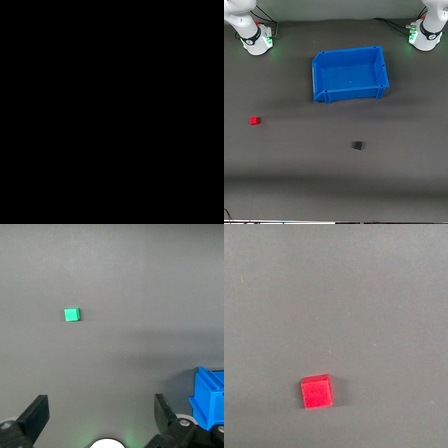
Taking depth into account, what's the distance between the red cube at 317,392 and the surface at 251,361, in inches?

approx. 4.1 in

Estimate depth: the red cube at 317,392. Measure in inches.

approx. 21.2 in

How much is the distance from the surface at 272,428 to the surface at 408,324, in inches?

approx. 9.4 in

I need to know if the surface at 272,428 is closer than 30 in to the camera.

yes

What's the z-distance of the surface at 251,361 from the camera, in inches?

approx. 22.4 in

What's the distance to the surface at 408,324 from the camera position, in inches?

approx. 22.1 in

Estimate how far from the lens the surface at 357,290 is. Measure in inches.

approx. 22.0 in

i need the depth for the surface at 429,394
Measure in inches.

approx. 22.5 in

